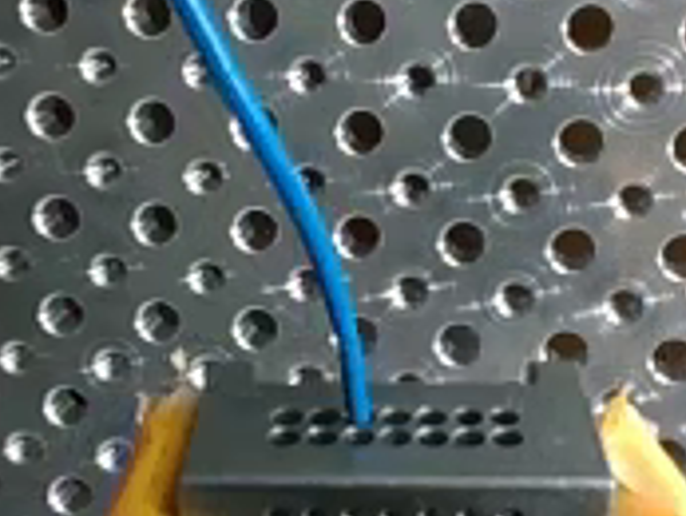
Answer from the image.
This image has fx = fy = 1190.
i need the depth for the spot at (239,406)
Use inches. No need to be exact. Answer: Approximately 5 inches
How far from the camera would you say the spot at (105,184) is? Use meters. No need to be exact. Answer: Approximately 0.23 meters
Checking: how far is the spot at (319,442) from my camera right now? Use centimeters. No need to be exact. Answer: Approximately 12 centimeters
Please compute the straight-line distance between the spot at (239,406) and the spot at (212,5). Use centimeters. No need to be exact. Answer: Approximately 11 centimeters
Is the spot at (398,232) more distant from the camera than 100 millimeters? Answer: Yes
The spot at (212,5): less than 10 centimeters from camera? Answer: No
